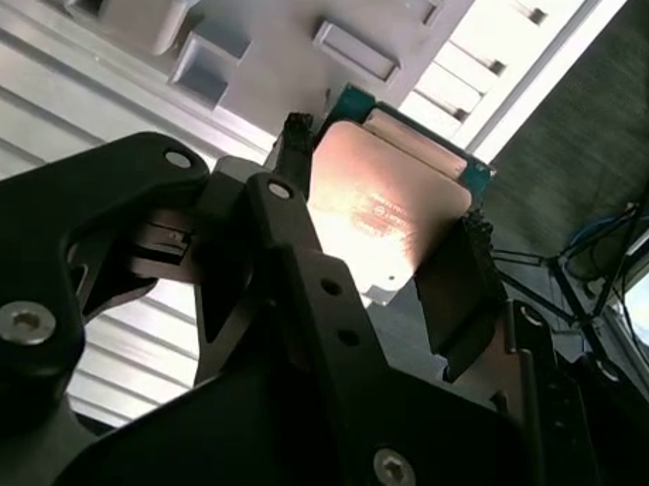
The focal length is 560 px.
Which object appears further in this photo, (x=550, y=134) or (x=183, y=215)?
(x=550, y=134)

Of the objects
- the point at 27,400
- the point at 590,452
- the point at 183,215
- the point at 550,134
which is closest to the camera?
the point at 27,400

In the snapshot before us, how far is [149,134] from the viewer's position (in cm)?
10.8

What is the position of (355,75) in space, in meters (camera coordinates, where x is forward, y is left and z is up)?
(0.374, -0.021, 0.112)

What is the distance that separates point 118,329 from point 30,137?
0.619 ft

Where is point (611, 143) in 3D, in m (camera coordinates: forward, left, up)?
(1.299, -0.677, 0.235)

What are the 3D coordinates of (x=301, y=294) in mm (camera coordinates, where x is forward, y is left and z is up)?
(82, 3, -7)

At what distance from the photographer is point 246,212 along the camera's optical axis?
103 mm

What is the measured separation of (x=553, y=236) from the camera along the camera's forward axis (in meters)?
1.453

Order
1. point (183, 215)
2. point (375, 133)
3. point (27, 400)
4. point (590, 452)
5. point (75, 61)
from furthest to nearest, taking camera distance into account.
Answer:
point (75, 61) → point (375, 133) → point (183, 215) → point (590, 452) → point (27, 400)

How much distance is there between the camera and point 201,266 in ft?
0.354

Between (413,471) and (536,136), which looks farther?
(536,136)

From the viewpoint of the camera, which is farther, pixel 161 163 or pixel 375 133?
pixel 375 133

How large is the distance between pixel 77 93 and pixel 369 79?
20.6 cm

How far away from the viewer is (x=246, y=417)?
0.069 metres

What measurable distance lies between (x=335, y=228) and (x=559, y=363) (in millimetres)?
64

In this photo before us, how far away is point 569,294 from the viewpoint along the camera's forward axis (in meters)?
1.227

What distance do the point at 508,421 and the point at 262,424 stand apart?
41 mm

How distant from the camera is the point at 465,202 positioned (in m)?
0.144

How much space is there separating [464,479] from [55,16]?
39.6 centimetres

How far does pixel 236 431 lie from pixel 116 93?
1.238 feet

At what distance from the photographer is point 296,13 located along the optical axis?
0.354m

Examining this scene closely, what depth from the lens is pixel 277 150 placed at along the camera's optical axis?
137 mm
